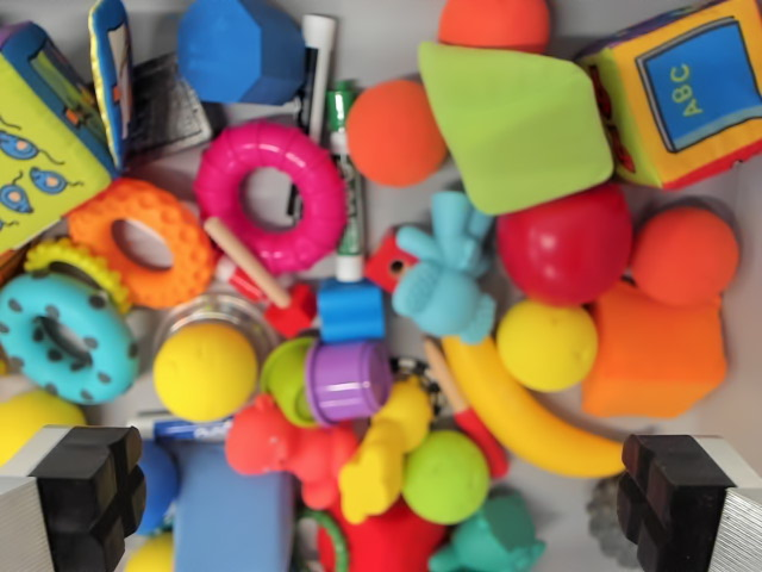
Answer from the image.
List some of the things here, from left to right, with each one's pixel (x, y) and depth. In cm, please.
yellow ball: [22, 416]; 39.3 cm
teal spotted ring toy: [29, 303]; 36.6 cm
orange ring toy: [89, 224]; 36.1 cm
yellow ball: [207, 372]; 36.6 cm
blue block: [226, 520]; 41.0 cm
blue block: [230, 51]; 31.1 cm
pink ring toy: [239, 150]; 35.4 cm
purple toy cup: [344, 381]; 37.3 cm
blue block: [348, 311]; 38.6 cm
yellow banana toy: [370, 482]; 37.4 cm
orange ball: [394, 138]; 33.3 cm
light blue animal toy: [442, 293]; 35.7 cm
yellow banana toy: [507, 409]; 39.9 cm
light green block: [522, 130]; 28.7 cm
yellow ball: [547, 348]; 36.9 cm
red ball: [570, 249]; 33.5 cm
orange ball: [682, 255]; 36.2 cm

